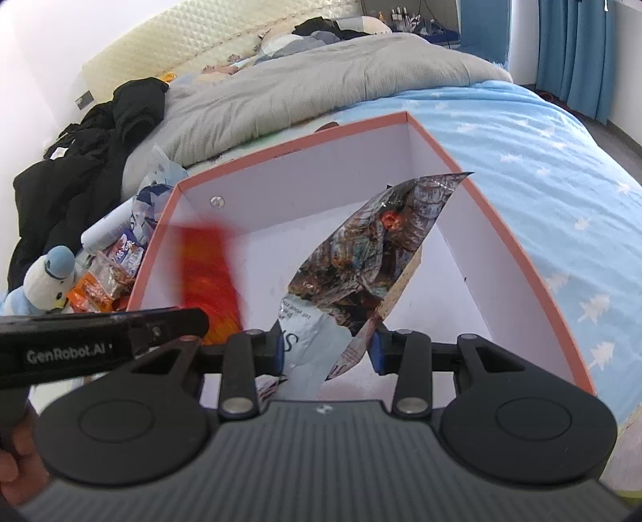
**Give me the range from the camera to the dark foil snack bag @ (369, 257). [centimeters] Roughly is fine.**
12

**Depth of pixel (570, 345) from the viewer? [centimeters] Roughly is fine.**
11

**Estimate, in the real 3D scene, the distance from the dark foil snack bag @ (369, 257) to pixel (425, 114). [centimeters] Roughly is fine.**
51

